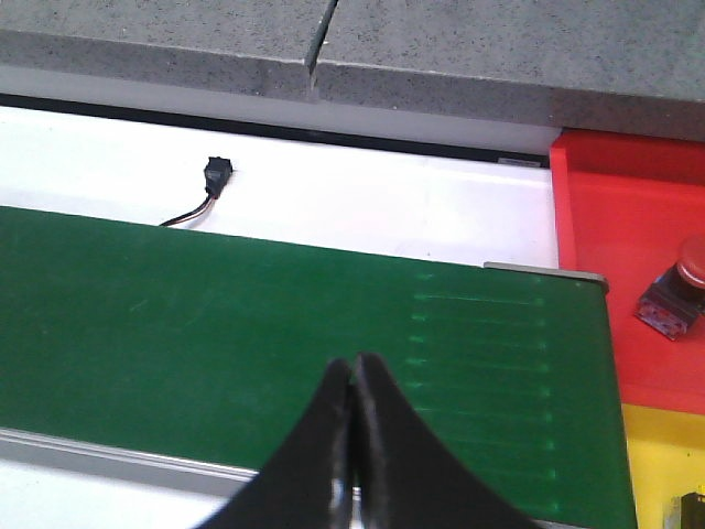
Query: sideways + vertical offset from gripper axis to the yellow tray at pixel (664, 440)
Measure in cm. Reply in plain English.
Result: The sideways and vertical offset from the gripper's axis to the yellow tray at pixel (664, 440) is 19.9 centimetres right and 16.7 centimetres down.
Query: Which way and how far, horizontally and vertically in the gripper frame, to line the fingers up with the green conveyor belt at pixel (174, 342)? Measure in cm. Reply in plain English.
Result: To line the gripper up with the green conveyor belt at pixel (174, 342) in its own frame, it should move 10.8 centimetres left and 9.3 centimetres down.
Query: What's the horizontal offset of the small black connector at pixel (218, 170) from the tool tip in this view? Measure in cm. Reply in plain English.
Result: The horizontal offset in the image from the tool tip to the small black connector at pixel (218, 170) is 12.3 centimetres left.
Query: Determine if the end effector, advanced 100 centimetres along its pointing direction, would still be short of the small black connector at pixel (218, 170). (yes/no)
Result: No
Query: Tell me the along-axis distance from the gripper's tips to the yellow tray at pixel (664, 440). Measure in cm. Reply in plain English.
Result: The yellow tray at pixel (664, 440) lies ahead of the gripper tips, along the gripper axis, by 19.2 centimetres.
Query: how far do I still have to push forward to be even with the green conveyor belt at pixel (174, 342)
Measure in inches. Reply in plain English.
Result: Along the tool axis, the green conveyor belt at pixel (174, 342) sits beyond the tool tip by 7.3 inches.
